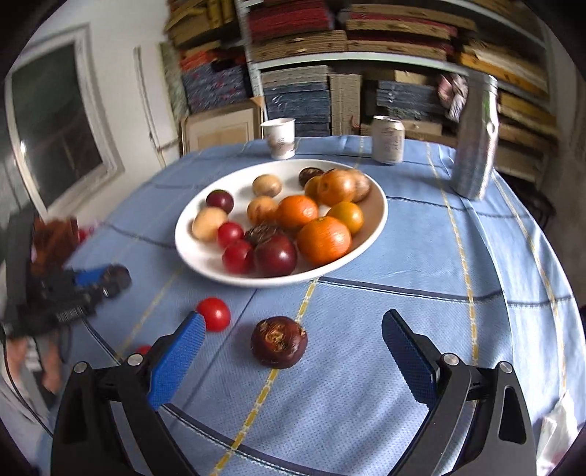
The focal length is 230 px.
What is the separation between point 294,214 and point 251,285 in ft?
0.28

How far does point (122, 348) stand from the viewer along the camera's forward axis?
169 mm

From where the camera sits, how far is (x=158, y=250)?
11.08 inches

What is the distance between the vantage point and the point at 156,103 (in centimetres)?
107.3

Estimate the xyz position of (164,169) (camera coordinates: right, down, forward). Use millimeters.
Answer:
(-385, -237, 558)

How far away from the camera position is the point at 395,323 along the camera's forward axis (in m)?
0.09

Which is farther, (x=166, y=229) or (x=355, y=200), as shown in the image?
(x=166, y=229)

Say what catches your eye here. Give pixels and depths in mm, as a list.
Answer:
- white plate [190, 253]: 225 mm

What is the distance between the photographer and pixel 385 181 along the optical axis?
1.119 feet

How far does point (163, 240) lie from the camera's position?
0.30 m

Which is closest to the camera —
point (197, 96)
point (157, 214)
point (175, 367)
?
point (175, 367)

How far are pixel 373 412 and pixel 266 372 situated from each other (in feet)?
0.28

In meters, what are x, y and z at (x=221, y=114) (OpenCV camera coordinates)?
(-0.459, -0.855, 1.184)

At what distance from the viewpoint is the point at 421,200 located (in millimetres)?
289

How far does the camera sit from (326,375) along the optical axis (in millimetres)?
145

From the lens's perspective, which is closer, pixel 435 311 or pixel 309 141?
pixel 435 311

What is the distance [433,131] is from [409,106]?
19.2cm

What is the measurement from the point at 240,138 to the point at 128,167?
0.75 metres
